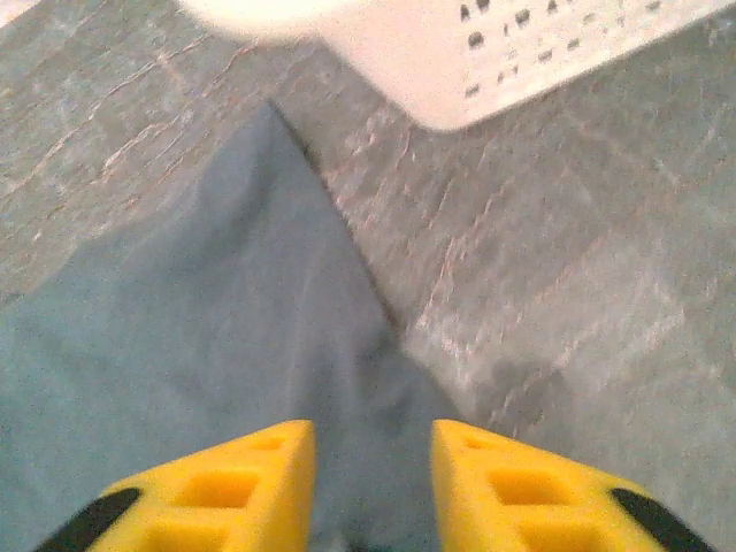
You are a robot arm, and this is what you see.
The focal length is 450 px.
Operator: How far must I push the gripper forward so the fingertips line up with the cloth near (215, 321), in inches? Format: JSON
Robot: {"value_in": 3.4}
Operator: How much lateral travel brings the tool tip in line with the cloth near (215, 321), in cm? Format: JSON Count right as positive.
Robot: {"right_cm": -6.4}
